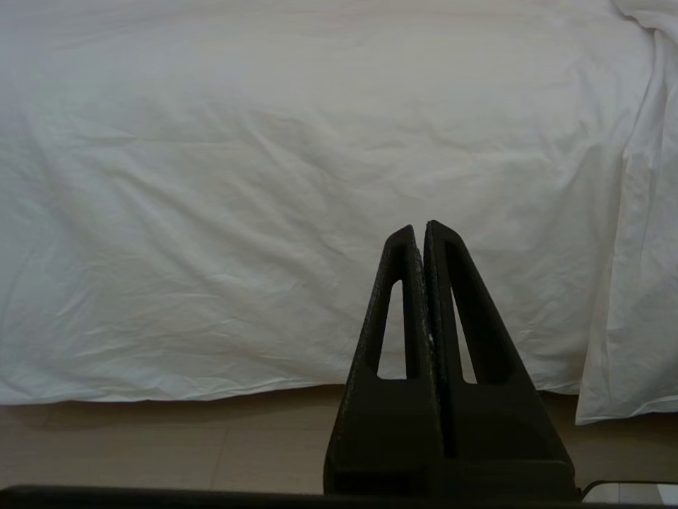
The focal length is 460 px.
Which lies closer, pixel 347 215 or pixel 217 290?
pixel 347 215

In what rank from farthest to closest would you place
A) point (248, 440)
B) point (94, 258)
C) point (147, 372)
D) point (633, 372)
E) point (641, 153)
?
point (248, 440) > point (147, 372) > point (94, 258) > point (633, 372) > point (641, 153)

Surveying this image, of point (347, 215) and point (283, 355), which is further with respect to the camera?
point (283, 355)

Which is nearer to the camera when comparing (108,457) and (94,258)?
(94,258)

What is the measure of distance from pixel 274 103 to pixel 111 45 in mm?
223

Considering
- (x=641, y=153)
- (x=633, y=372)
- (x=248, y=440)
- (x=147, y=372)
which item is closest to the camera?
(x=641, y=153)

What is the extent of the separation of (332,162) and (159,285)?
0.263 metres

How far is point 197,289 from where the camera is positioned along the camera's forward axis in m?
0.585

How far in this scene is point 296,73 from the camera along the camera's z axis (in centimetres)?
53.6

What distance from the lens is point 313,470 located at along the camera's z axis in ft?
2.508

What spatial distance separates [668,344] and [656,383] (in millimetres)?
67

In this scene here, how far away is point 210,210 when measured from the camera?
21.75 inches

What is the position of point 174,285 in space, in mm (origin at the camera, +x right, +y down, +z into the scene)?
(-200, 39, 586)

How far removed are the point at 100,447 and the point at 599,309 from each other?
2.713 feet

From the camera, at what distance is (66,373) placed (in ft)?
2.132

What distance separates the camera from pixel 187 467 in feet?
2.592

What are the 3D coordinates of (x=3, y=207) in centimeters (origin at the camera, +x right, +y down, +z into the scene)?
(-38.8, -5.5, 57.3)

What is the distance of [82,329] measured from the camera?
0.623 meters

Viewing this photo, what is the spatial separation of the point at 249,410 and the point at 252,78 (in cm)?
57.6

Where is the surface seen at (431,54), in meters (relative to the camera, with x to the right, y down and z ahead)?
(0.110, -0.237, 0.541)

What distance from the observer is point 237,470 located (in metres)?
0.781

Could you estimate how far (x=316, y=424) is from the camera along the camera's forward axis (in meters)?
0.819

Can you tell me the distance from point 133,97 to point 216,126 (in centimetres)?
10.1
